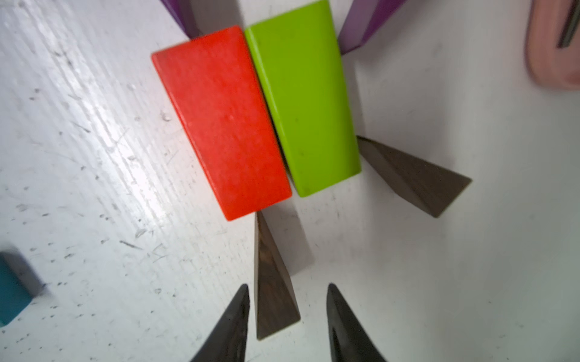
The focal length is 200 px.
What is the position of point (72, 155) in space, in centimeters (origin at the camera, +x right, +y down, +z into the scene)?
(-9.6, -1.0, 9.0)

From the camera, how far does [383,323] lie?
17.5 cm

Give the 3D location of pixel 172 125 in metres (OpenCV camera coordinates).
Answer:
(-0.054, -0.023, 0.094)

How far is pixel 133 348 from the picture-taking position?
0.426ft

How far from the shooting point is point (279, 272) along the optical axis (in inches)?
3.89

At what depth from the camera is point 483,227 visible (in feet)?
0.530

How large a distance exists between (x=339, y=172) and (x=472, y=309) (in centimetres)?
22.7

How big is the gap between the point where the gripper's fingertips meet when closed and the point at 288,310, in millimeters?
18

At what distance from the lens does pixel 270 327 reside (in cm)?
10.9

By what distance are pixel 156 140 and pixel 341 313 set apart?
0.343ft

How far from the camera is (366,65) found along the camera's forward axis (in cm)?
10.3

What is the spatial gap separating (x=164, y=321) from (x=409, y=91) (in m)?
0.194

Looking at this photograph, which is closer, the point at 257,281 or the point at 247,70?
the point at 247,70

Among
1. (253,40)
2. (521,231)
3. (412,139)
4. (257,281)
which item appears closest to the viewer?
(253,40)

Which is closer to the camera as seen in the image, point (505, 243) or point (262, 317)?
point (262, 317)

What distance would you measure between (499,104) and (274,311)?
0.583 ft

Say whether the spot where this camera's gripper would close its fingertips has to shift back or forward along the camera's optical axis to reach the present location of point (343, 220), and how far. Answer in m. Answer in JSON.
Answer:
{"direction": "forward", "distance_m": 0.036}

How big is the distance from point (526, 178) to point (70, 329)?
0.318 m

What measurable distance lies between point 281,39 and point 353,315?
9.3 cm

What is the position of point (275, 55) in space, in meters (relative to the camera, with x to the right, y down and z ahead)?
(-0.004, -0.038, 0.067)

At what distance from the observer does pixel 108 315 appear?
11.8cm

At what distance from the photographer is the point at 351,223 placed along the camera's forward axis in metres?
0.133

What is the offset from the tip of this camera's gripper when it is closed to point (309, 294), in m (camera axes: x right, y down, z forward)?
(0.015, 0.027, 0.051)

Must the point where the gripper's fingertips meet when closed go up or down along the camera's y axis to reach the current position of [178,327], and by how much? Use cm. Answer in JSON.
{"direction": "down", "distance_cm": 3.9}

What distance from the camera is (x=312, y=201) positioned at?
122 mm

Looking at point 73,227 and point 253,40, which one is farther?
point 73,227

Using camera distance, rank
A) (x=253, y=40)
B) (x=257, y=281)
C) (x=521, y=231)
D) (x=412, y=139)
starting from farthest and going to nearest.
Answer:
(x=521, y=231) > (x=412, y=139) > (x=257, y=281) > (x=253, y=40)
